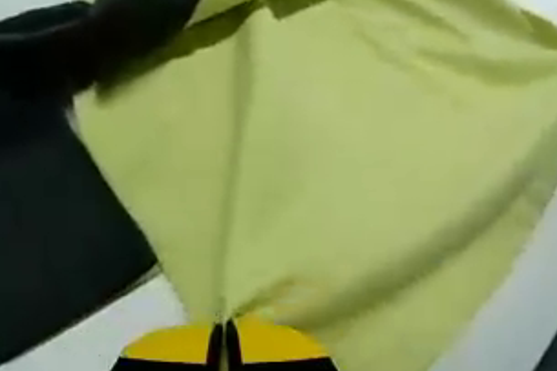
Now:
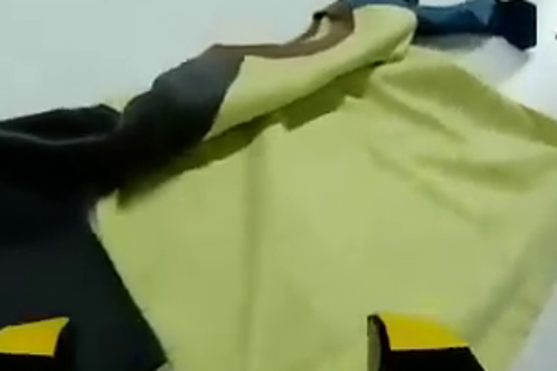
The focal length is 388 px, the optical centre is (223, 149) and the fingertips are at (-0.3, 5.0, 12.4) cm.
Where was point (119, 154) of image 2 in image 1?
[95, 43]
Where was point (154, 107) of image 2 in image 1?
out of view
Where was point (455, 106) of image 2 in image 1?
[452, 3]
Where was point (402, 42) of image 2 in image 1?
out of view
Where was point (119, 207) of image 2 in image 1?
[99, 101]
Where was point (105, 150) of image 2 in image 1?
[79, 37]
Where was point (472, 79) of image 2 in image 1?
out of view
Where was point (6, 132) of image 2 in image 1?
out of view
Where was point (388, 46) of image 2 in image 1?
out of view
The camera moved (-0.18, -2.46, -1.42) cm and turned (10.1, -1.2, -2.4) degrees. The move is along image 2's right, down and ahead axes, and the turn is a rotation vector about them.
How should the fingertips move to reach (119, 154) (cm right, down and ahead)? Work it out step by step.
Same point in image 1: (95, 43)
Lens distortion: too large to triangulate
Estimated depth ≈ 18.7 cm
Right of the camera = (x - centre x) · depth / focal length = (119 - 223) · 18.7 / 388 = -5.0 cm
Down from the camera = (y - centre y) · depth / focal length = (154 - 149) · 18.7 / 388 = 0.2 cm
From the fingertips = (right, down, depth) - fingertips = (-5.0, 0.2, 18.7) - (-0.3, 5.0, 12.4) = (-4.7, -4.8, 6.3) cm
Would the fingertips close on that exact spot? no
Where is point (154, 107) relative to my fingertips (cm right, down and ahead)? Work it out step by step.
Same point in image 1: out of view, so can't triangulate
Estimated depth ≈ 19.8 cm
Right of the camera = (x - centre x) · depth / focal length = (154 - 223) · 19.8 / 388 = -3.5 cm
Down from the camera = (y - centre y) · depth / focal length = (107 - 149) · 19.8 / 388 = -2.1 cm
From the fingertips = (right, down, depth) - fingertips = (-3.5, -2.1, 19.8) - (-0.3, 5.0, 12.4) = (-3.2, -7.1, 7.4) cm
Would the fingertips close on that exact spot? no
